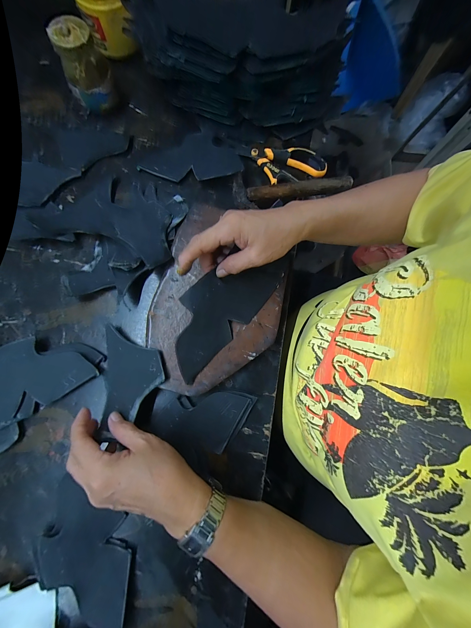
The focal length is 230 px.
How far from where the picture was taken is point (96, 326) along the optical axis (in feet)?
1.073

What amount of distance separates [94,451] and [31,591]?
0.632ft

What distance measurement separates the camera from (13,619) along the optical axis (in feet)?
0.774

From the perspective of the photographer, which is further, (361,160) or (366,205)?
(361,160)

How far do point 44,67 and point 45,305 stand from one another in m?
0.462

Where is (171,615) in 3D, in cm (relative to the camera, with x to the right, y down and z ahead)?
(-7.2, 34.0, 25.9)

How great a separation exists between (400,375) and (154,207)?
14.73 inches

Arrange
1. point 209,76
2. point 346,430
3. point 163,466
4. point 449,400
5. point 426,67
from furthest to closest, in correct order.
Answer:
point 426,67 → point 209,76 → point 163,466 → point 346,430 → point 449,400

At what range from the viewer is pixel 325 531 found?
0.360 m

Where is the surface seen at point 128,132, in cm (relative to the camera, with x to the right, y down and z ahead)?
(-18.6, -31.4, 39.9)

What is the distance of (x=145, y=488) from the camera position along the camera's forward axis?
20.8 cm

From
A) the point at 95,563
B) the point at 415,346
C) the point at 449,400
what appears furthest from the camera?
the point at 95,563

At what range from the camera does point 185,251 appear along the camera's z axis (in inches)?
10.00

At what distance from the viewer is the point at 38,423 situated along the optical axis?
0.293 m

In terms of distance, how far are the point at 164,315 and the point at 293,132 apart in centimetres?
39.0

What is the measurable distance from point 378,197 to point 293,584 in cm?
41.3

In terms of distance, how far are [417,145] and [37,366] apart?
175.7 cm

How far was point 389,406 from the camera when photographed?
17.6 cm

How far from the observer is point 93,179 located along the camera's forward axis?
0.377m

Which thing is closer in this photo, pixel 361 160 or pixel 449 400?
pixel 449 400

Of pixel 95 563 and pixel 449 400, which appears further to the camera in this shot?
pixel 95 563

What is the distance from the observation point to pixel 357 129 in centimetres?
129.8

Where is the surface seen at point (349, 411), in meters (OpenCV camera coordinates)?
(0.100, 0.085, 0.201)
